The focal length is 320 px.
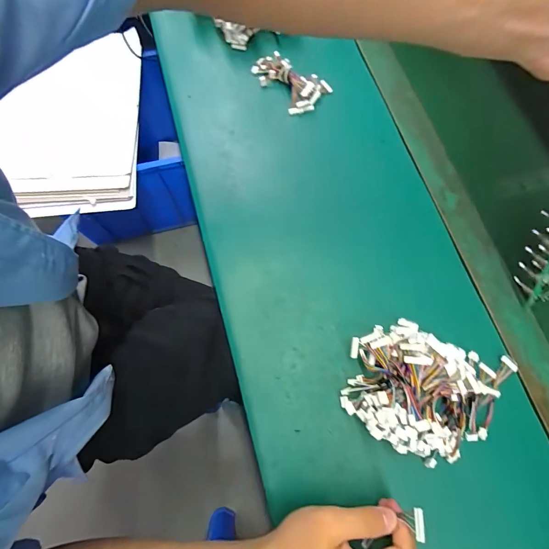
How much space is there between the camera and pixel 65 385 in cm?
34.0

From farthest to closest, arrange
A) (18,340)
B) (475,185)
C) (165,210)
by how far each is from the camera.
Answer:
(165,210), (475,185), (18,340)

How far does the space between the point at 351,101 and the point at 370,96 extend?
0.029 metres

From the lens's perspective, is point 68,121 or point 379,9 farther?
point 68,121

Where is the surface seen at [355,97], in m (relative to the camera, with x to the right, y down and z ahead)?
(0.123, -0.267, 0.487)

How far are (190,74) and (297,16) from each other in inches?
13.12

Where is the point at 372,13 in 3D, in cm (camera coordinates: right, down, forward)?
(6.3, -16.7, 20.7)

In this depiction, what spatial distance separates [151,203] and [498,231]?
91.9cm

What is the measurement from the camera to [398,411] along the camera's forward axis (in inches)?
12.05

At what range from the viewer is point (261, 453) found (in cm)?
34.8

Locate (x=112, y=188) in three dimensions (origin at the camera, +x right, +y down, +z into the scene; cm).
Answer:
(-41.7, -22.2, 83.2)

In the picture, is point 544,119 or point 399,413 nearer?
point 399,413

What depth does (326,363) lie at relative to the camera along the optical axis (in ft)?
1.229

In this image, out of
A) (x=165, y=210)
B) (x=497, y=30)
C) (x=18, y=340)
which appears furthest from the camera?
(x=165, y=210)

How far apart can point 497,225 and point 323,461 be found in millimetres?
414

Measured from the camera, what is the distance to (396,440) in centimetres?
30.7

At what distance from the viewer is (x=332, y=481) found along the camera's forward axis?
0.335 metres

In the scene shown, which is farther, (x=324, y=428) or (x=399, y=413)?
(x=324, y=428)

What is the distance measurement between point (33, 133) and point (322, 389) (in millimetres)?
969

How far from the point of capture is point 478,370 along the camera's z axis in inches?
14.46

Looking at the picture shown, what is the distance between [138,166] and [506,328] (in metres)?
0.884

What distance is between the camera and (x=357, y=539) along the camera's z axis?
0.274 m

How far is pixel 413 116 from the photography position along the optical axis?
466 millimetres
